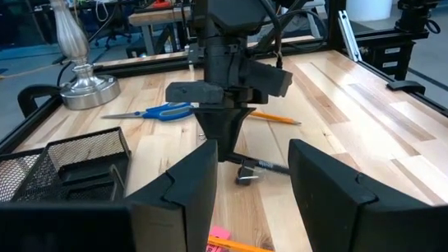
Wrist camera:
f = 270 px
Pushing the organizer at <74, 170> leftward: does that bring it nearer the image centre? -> No
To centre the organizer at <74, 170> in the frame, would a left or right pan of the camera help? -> Left
